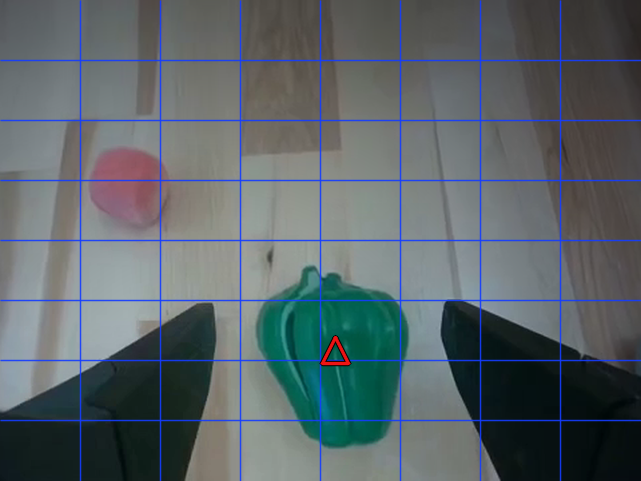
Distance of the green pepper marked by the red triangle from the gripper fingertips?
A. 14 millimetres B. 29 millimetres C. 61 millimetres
B
